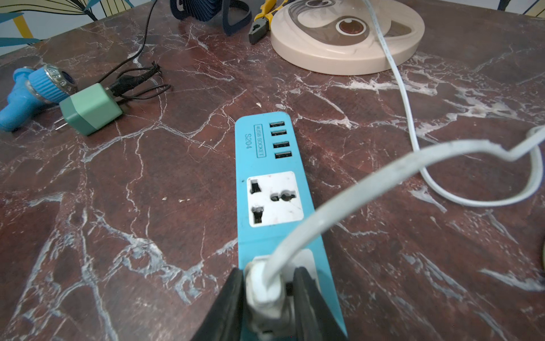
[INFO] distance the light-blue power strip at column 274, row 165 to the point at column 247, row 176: 20 mm
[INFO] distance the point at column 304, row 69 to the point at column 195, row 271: 250 mm
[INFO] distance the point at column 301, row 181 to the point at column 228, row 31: 311 mm
